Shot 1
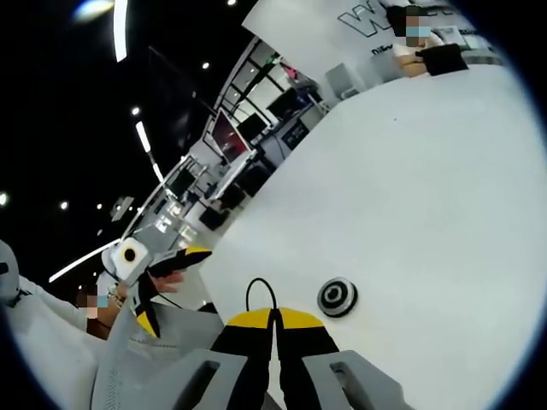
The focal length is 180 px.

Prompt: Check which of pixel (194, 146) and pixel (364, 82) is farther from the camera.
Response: Between pixel (364, 82) and pixel (194, 146), the one that lies farther from the camera is pixel (194, 146).

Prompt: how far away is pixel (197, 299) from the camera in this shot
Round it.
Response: By my estimate, pixel (197, 299) is 2.1 metres from the camera.

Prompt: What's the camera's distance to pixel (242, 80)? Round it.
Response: In camera coordinates, pixel (242, 80) has a depth of 2.8 metres.

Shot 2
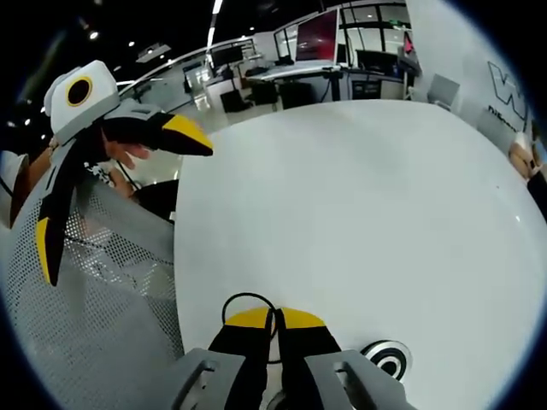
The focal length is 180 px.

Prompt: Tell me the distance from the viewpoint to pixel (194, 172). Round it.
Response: From the lens, pixel (194, 172) is about 0.3 metres away.

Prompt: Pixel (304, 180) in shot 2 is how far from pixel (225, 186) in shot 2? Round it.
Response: Taking depth into account, pixel (225, 186) in shot 2 and pixel (304, 180) in shot 2 are 0.1 metres apart.

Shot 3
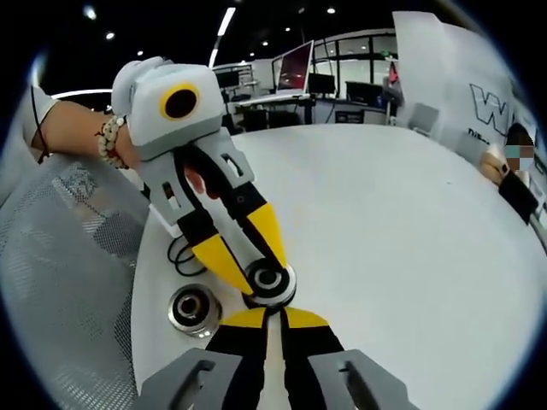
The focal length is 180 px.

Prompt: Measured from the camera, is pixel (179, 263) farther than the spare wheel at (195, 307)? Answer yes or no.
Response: Yes.

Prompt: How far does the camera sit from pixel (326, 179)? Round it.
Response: Pixel (326, 179) lies at roughly 0.3 metres from the camera.

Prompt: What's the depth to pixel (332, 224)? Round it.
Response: From the viewpoint of this photo, pixel (332, 224) is 0.2 metres away.

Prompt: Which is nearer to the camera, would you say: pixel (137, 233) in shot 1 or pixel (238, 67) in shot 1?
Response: Of pixel (137, 233) in shot 1 and pixel (238, 67) in shot 1, the shallower in depth is pixel (238, 67) in shot 1.

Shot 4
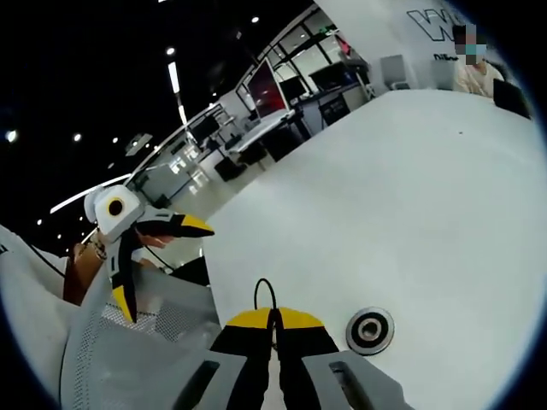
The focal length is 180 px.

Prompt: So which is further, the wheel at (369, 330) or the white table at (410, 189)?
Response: Between the wheel at (369, 330) and the white table at (410, 189), the more distant from the lens is the white table.

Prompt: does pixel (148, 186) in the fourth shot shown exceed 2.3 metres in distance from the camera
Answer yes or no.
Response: Yes.

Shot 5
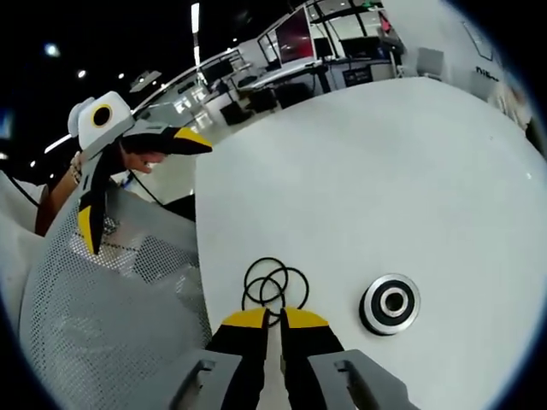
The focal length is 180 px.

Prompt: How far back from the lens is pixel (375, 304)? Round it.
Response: The range from the camera to pixel (375, 304) is 0.1 metres.

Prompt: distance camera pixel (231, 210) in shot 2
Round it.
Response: By my estimate, pixel (231, 210) in shot 2 is 0.2 metres from the camera.

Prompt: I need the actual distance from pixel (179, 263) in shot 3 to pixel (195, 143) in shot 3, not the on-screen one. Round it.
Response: The straight-line distance between pixel (179, 263) in shot 3 and pixel (195, 143) in shot 3 is 0.1 metres.

